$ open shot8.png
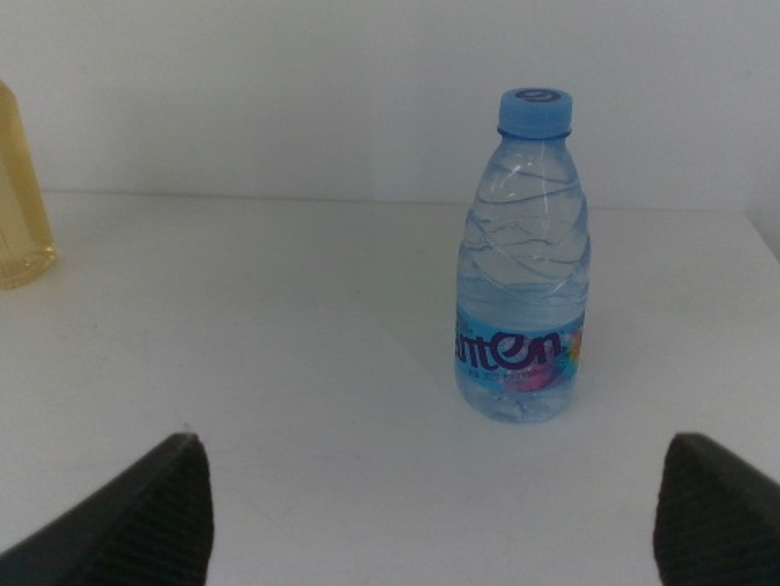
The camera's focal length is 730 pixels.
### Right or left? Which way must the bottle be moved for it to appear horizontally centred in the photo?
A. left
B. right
A. left

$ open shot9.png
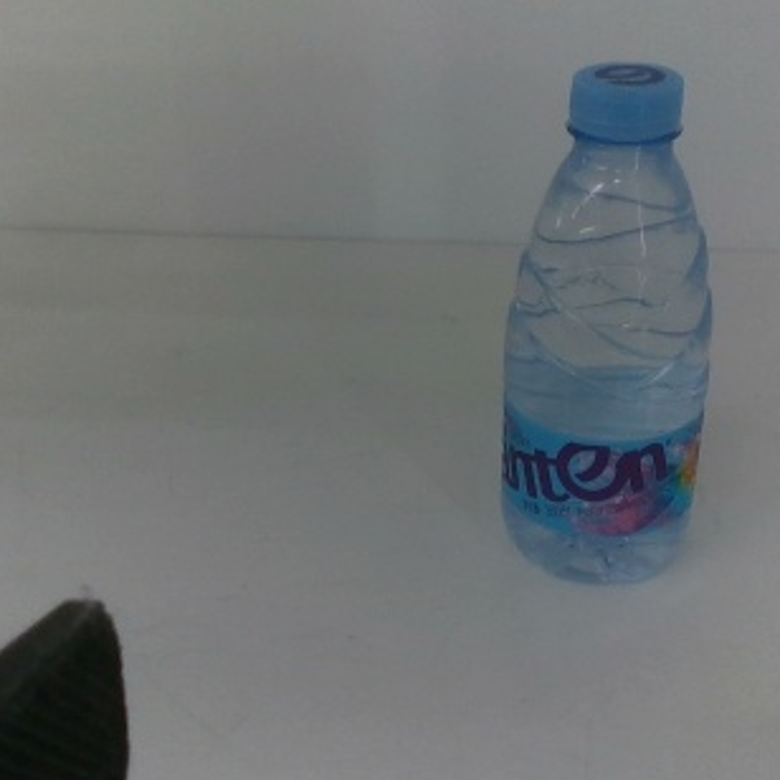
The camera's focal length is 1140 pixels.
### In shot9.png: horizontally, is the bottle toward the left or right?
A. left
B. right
B. right

